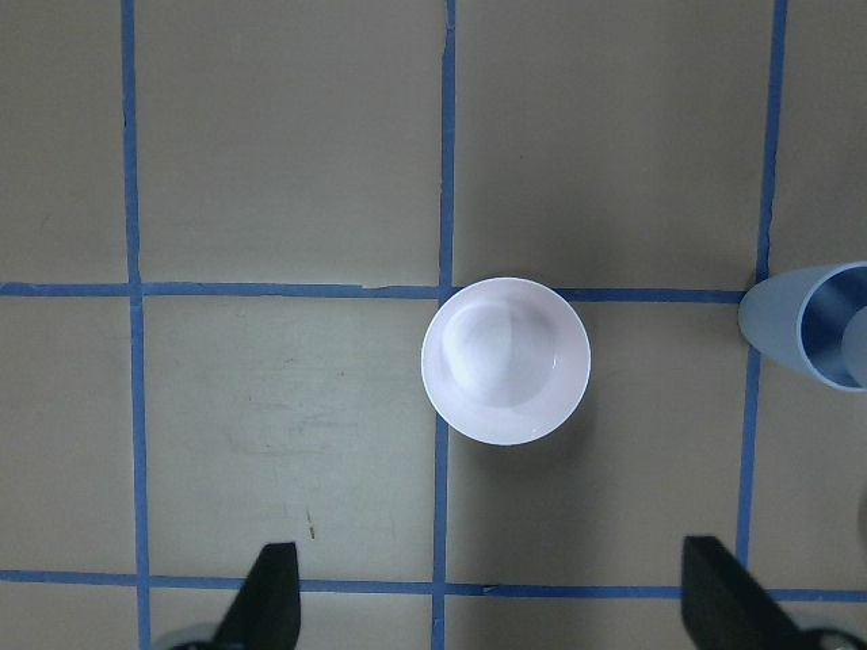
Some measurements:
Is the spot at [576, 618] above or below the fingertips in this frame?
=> below
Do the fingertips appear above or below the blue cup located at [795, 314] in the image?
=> below
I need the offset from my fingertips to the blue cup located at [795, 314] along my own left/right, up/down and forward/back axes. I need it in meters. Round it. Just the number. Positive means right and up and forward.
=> 0.21, 0.04, 0.23
